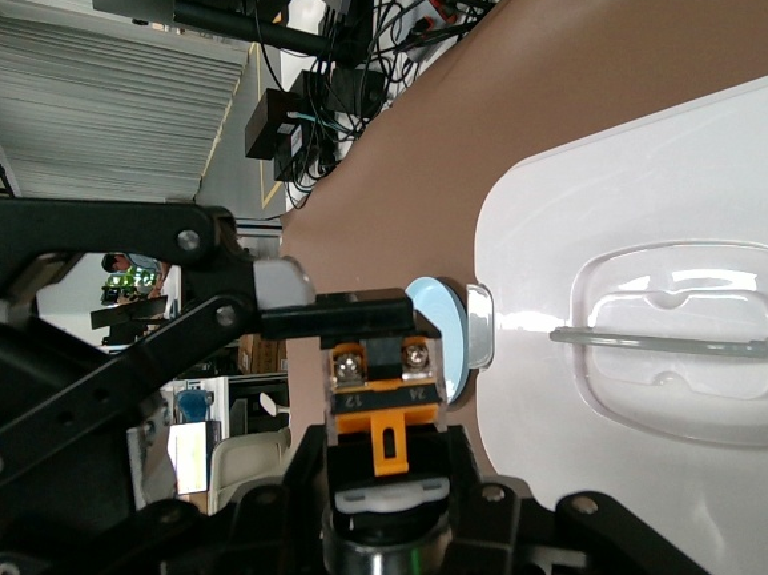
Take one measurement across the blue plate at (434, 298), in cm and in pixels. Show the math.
Physical size ≈ 15.4 cm
Edges: (426, 276), (465, 380)
Apparent size = sqrt((465 - 426)^2 + (380 - 276)^2) = 111 px
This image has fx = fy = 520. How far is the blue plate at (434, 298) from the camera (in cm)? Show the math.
Distance = focal length * physical size / apparent size = 520 * 15.4 / 111 = 72.1 cm
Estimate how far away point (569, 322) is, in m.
0.32
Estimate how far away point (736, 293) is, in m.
0.23
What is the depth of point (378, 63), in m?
0.90
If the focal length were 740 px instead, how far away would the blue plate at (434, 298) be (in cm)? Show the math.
Distance = focal length * physical size / apparent size = 740 * 15.4 / 111 = 102.7 cm
